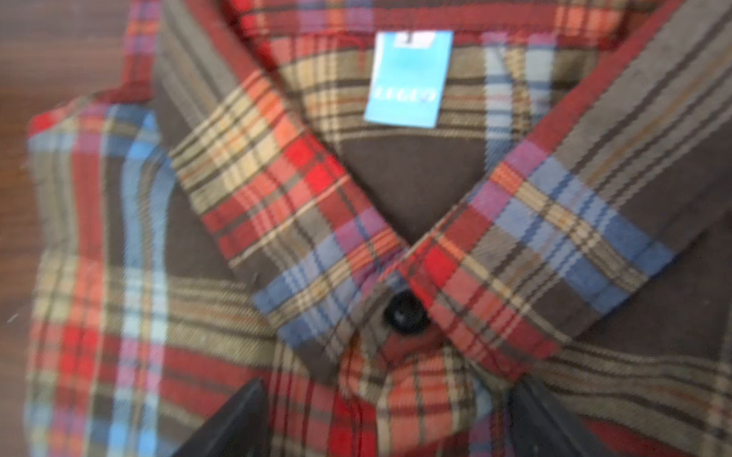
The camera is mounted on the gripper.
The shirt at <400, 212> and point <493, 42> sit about 5.3 cm from each other.
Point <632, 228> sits 7.2 cm from the camera.
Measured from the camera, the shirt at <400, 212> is 9.6 cm away.
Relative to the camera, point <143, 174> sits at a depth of 11.2 cm.
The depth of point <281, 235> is 9.7 cm.
